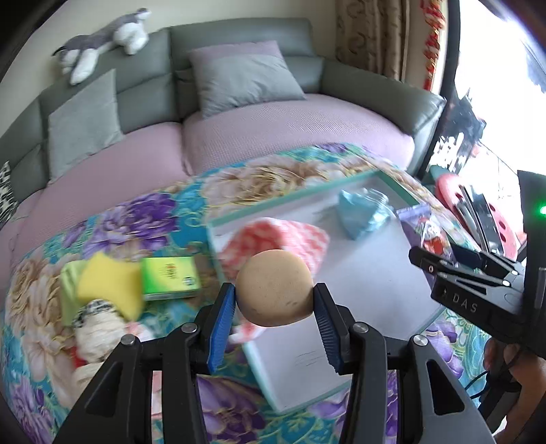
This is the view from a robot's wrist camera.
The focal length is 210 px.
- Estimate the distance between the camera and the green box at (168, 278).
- 7.9 in
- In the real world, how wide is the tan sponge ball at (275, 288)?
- 1.8 in
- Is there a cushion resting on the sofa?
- Yes, there is.
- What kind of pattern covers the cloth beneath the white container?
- Floral
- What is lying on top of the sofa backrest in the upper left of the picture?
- A grey and white plush toy
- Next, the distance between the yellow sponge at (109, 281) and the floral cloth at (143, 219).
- 5.7 in
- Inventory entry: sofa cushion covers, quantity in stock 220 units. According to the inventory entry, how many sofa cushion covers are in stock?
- There are 220 units of sofa cushion covers in stock.
